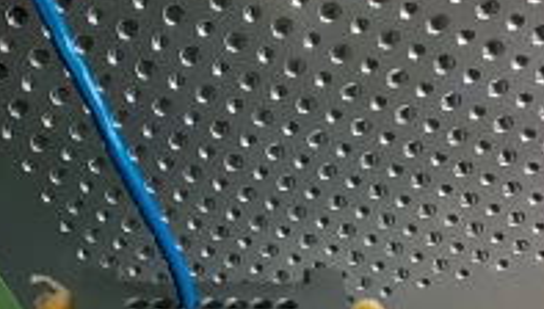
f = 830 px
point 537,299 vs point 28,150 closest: point 28,150
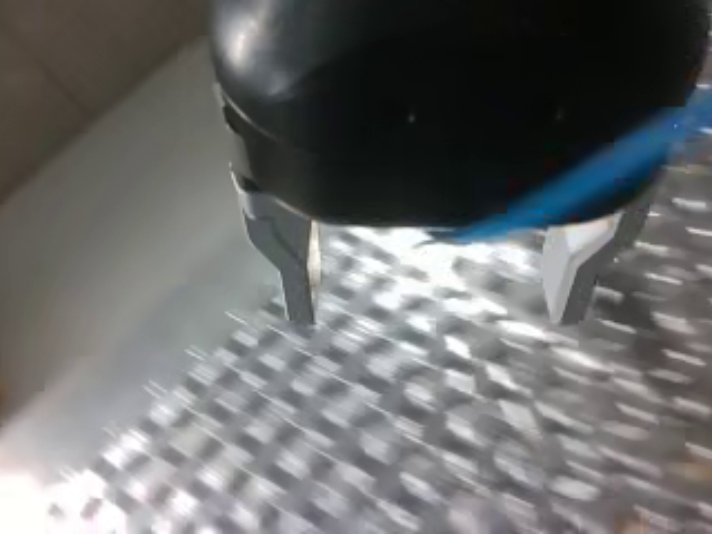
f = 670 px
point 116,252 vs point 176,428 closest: point 176,428
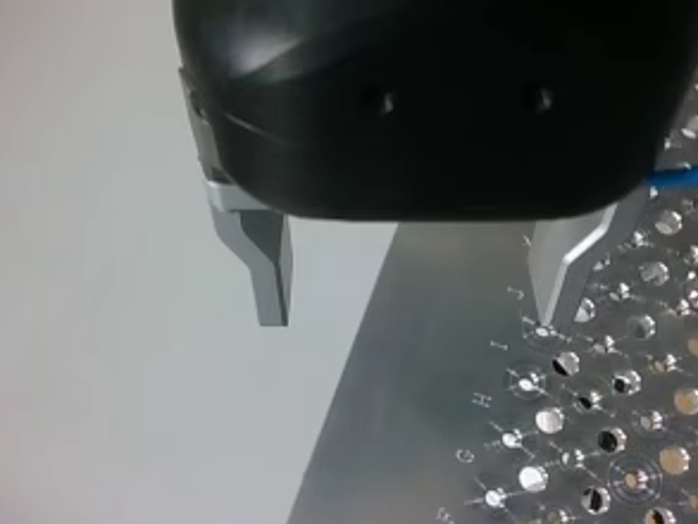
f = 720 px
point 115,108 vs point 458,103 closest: point 458,103
